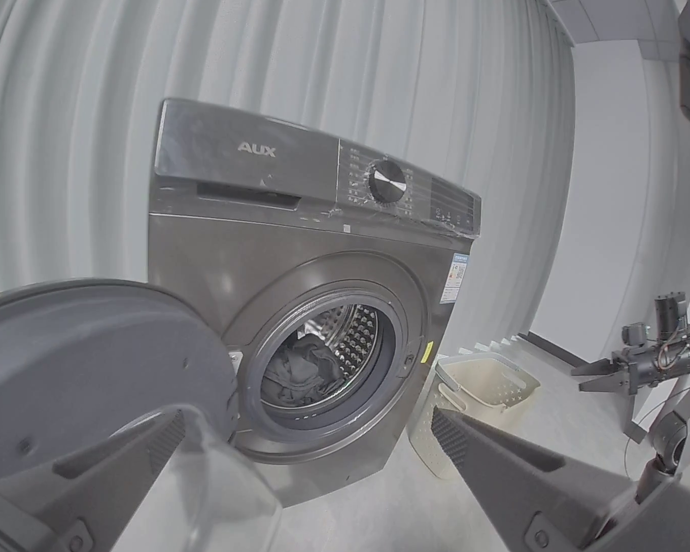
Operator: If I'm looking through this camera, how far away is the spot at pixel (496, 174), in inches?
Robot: 51.5 inches
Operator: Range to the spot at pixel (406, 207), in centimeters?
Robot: 40.4 centimeters
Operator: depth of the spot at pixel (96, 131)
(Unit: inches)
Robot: 17.8 inches
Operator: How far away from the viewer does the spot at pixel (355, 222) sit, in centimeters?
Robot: 36.3 centimeters
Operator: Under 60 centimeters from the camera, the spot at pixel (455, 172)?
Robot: No
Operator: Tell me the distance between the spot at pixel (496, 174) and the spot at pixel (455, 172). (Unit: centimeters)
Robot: 36.1 centimeters
